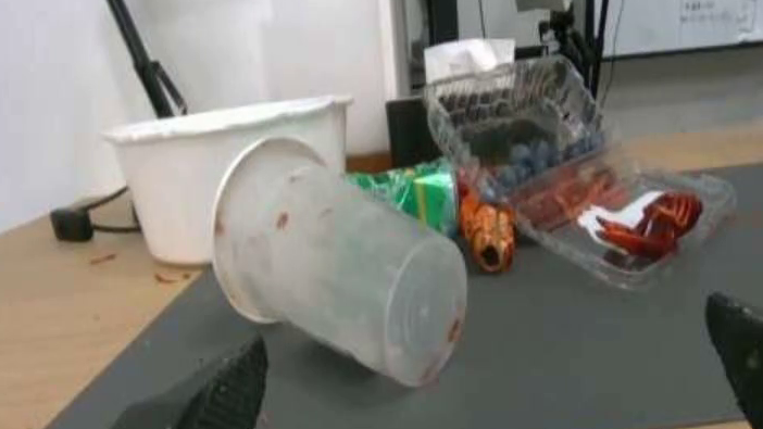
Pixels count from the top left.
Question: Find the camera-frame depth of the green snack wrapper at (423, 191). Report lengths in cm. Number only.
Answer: 40.8

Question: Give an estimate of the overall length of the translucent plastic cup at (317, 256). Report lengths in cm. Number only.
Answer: 15.1

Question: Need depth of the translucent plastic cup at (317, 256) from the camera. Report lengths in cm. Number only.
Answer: 26.0

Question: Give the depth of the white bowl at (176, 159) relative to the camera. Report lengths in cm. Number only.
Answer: 42.1

